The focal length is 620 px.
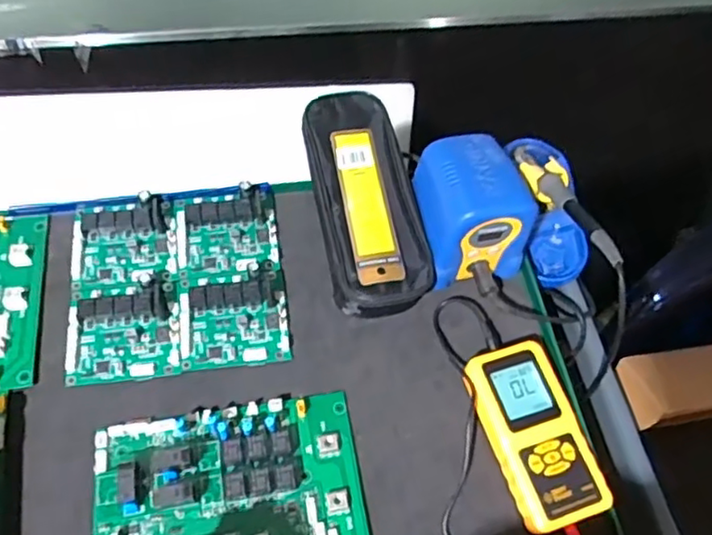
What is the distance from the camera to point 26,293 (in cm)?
55.0

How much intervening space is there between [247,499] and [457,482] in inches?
6.52

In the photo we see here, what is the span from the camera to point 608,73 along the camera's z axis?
1132 millimetres

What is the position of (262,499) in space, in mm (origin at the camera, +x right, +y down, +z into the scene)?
(-73, 180, 481)

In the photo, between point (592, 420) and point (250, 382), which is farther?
point (592, 420)

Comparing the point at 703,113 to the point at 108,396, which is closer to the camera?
the point at 108,396

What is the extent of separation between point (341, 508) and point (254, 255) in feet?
0.794

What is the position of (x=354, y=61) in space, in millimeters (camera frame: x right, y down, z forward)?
(-2, -387, 1167)

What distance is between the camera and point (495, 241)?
540mm

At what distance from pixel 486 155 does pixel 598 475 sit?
10.79 inches

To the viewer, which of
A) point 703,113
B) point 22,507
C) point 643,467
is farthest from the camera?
point 703,113

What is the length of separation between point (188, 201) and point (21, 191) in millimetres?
494

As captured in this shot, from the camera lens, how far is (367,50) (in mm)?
1167

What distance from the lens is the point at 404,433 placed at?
0.517m

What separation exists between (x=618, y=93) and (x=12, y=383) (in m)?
1.063

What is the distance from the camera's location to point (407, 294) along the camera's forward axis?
0.542m

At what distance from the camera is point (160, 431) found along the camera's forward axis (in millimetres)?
503

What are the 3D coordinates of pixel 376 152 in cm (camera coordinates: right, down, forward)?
(2.0, -11.0, 59.7)

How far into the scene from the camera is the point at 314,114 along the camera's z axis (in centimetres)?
61.9

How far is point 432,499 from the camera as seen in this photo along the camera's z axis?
490 millimetres

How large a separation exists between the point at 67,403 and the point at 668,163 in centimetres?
103.0

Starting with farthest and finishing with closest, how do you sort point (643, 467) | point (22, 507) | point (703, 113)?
1. point (703, 113)
2. point (643, 467)
3. point (22, 507)

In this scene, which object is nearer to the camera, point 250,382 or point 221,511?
point 221,511
